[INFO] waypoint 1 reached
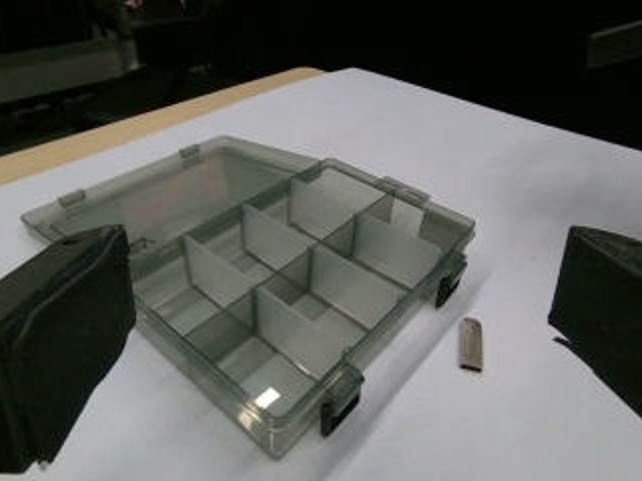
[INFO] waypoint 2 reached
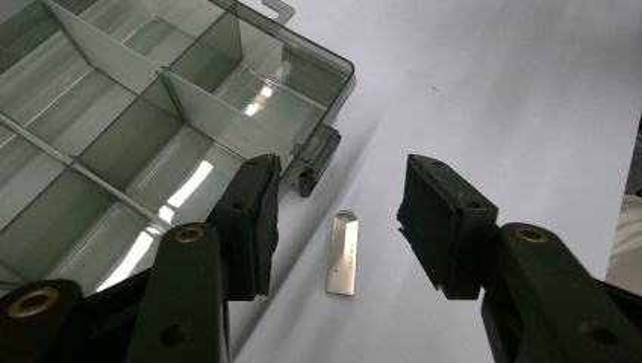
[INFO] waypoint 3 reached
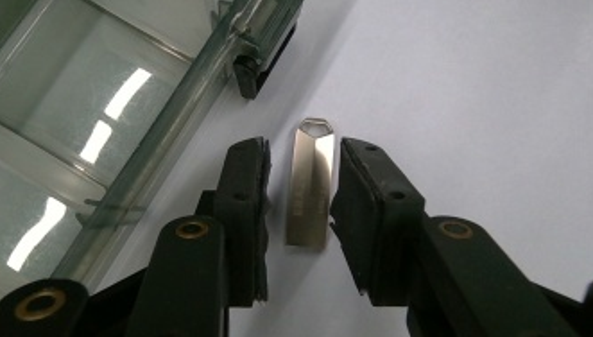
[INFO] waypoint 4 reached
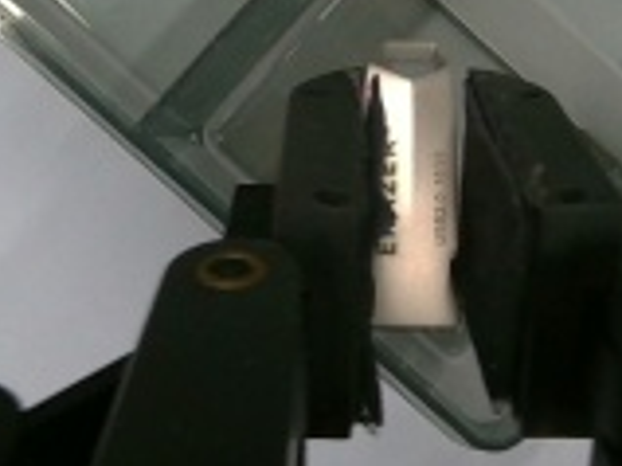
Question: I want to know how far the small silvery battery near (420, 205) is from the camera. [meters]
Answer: Approximately 0.097 meters

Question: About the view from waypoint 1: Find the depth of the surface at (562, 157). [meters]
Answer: Approximately 0.487 meters

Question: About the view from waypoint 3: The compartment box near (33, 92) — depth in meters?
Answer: Approximately 0.112 meters

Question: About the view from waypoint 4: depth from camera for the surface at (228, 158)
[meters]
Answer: Approximately 0.150 meters

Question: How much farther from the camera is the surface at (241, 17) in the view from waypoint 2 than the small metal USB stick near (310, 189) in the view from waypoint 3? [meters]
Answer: 0.040 meters

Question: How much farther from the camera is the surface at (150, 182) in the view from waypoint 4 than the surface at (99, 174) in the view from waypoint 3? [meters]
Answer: 0.041 meters

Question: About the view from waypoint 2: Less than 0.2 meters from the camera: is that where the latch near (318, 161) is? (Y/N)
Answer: Y

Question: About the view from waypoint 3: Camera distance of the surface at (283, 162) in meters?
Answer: Approximately 0.118 meters

